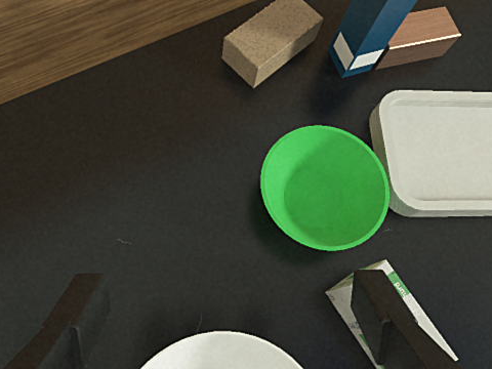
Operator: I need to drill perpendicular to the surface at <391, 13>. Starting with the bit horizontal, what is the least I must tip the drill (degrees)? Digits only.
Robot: 0
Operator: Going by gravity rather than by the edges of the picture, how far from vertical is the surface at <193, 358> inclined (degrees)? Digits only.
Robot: 52
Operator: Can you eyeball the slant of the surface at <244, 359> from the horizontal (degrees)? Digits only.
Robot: 36
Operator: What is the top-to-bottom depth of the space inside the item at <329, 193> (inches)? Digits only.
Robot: 1.1
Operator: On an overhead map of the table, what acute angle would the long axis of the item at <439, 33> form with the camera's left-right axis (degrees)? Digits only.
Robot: 17
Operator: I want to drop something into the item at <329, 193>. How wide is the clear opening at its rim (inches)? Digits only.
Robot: 3.0
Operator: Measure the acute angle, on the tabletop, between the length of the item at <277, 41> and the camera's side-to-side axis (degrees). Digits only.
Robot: 44
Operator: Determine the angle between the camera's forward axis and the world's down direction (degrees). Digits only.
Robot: 21
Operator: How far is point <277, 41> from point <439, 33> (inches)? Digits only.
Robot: 4.9
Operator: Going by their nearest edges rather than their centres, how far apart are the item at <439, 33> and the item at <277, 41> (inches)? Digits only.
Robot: 1.5
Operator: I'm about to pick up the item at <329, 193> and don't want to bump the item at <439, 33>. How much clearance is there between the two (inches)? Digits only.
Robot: 3.2
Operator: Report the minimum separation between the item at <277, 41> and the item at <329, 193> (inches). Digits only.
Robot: 2.1
